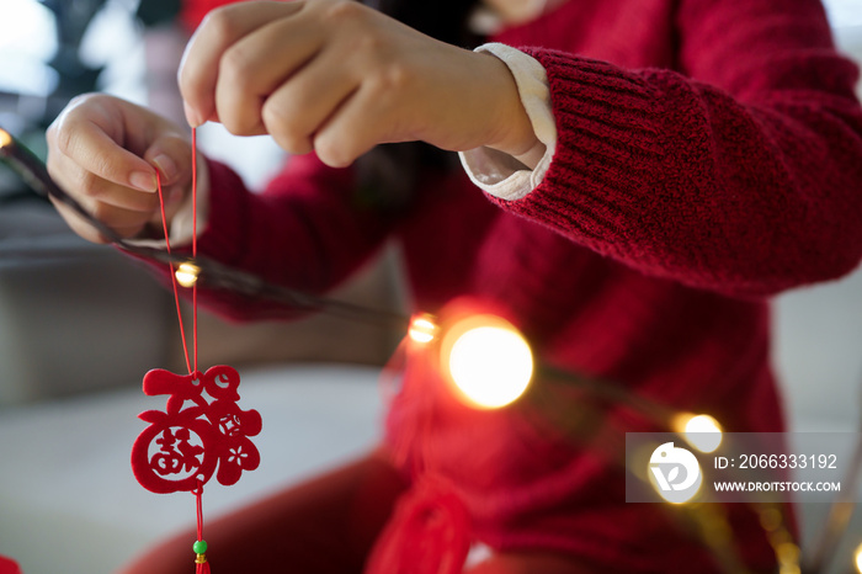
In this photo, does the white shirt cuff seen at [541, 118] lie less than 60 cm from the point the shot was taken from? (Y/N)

Y.

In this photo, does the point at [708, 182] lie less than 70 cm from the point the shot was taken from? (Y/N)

Y.

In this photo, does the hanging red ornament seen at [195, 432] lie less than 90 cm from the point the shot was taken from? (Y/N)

Y.

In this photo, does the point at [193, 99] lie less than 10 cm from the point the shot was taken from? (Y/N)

N.

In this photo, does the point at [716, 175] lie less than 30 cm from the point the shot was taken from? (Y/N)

N.

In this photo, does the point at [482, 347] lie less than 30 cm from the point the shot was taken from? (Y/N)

N.

